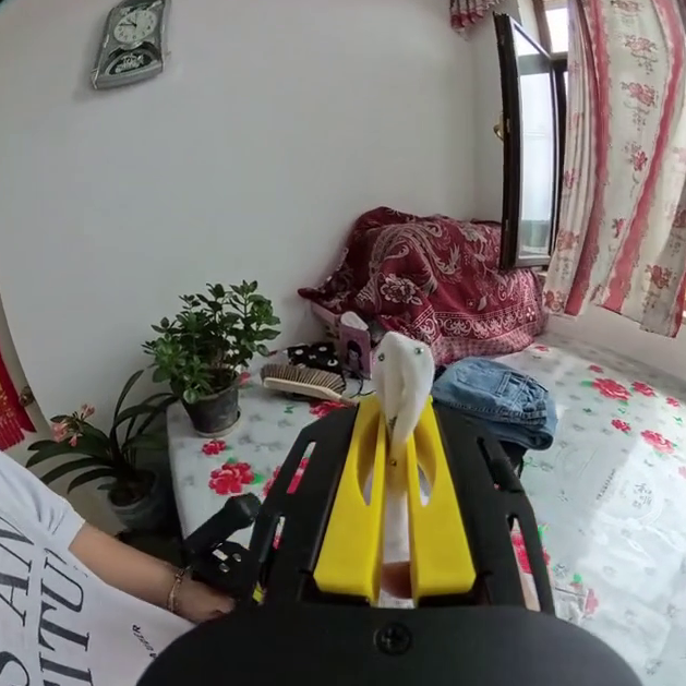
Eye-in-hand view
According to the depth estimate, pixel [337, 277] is 1.5 meters from the camera.
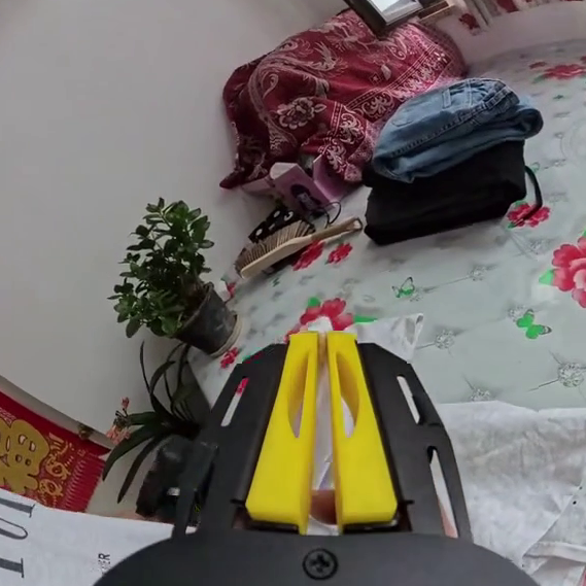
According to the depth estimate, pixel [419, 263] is 0.6 meters from the camera.
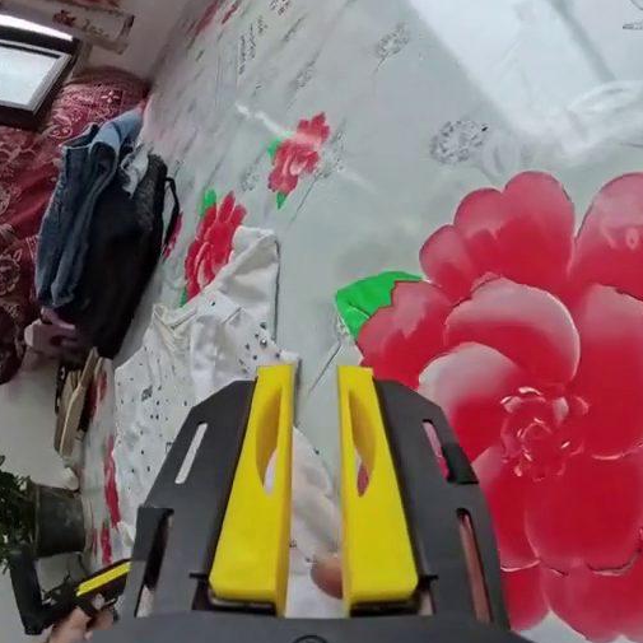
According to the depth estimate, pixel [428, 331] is 0.2 meters from the camera.
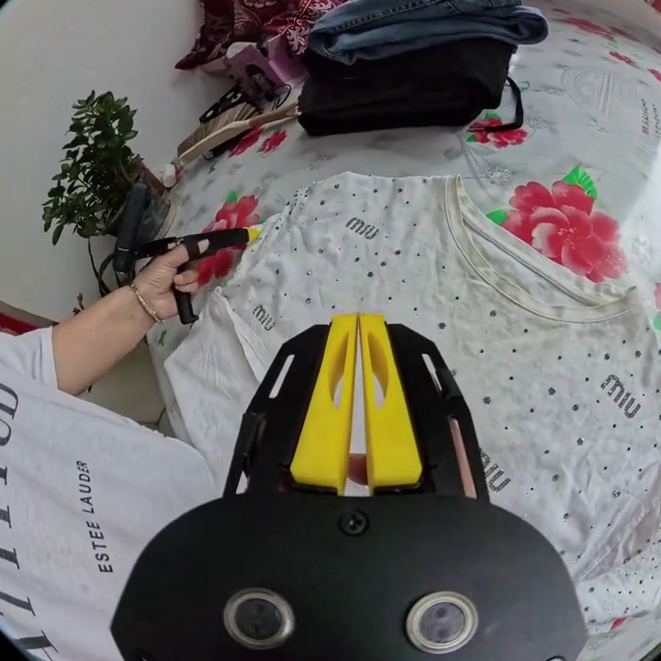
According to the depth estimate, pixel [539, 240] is 0.2 meters from the camera.
